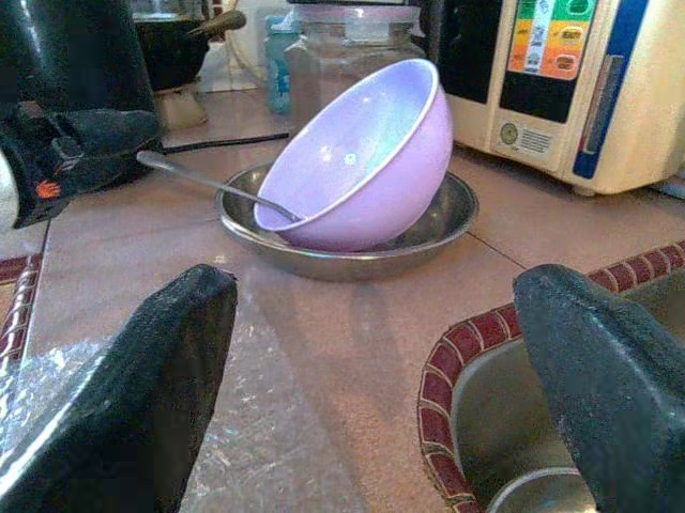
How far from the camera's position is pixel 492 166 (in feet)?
1.42

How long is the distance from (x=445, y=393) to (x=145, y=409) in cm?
15.9

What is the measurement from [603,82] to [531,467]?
0.28 metres

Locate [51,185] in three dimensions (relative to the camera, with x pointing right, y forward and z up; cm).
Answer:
(-14.8, 21.5, 3.3)

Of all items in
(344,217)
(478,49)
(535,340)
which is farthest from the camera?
(478,49)

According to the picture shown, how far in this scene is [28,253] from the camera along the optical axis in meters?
0.29

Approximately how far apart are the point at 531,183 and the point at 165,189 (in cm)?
33.7

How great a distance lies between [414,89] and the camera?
0.28 metres

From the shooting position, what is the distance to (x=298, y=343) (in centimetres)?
21.5

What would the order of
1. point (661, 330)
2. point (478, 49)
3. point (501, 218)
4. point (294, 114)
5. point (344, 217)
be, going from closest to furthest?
point (661, 330) < point (344, 217) < point (501, 218) < point (478, 49) < point (294, 114)

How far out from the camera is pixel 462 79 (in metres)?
0.42

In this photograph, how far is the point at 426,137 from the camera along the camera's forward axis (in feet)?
0.70

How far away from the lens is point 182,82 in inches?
21.46

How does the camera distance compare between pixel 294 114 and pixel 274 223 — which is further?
pixel 294 114

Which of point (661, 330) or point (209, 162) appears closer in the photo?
point (661, 330)

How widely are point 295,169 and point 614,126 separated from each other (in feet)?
0.77

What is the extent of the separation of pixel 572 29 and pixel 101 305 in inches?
14.63

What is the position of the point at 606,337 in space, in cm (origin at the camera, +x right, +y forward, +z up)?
(4.2, 6.8, -1.4)

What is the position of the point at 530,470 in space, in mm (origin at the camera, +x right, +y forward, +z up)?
(125, 285, -148)

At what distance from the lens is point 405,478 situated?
6.07 inches

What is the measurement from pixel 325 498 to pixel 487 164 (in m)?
0.37

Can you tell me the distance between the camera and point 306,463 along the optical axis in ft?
0.52

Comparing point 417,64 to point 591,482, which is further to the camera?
point 417,64
